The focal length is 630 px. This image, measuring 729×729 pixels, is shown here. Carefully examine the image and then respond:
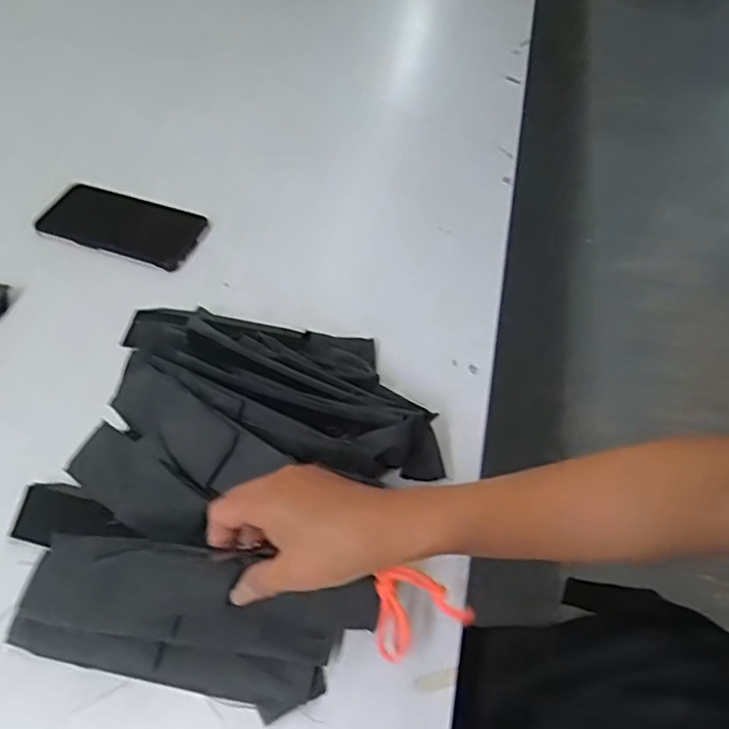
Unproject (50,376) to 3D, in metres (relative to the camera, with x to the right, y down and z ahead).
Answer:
(-0.268, 0.010, 0.537)

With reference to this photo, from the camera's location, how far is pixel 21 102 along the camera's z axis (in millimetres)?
1143

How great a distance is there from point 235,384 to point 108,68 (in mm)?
956

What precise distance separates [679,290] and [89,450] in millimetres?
1718

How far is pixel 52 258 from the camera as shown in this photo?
643 mm

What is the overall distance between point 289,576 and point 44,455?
25.3 cm

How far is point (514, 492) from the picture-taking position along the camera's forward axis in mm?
357

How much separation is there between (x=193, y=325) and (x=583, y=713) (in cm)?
37.7

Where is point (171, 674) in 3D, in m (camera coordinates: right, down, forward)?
(-0.121, 0.195, 0.395)

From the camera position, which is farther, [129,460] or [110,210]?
[110,210]

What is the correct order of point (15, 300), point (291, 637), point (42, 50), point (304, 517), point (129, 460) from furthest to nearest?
point (42, 50) → point (15, 300) → point (129, 460) → point (291, 637) → point (304, 517)

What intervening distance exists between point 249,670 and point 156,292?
0.350 meters

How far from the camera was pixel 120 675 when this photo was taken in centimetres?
39.8

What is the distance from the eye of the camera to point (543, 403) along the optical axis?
159.1 cm

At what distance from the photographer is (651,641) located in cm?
43.4

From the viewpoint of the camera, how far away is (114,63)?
1152mm

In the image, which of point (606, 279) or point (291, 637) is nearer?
point (291, 637)

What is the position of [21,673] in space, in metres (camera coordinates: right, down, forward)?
(-0.218, 0.196, 0.400)

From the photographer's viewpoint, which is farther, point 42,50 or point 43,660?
point 42,50

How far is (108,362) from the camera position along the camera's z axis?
0.537 metres

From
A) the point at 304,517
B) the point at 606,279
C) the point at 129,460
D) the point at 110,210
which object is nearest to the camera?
the point at 304,517

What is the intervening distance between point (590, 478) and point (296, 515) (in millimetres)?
170

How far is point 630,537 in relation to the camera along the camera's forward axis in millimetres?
344
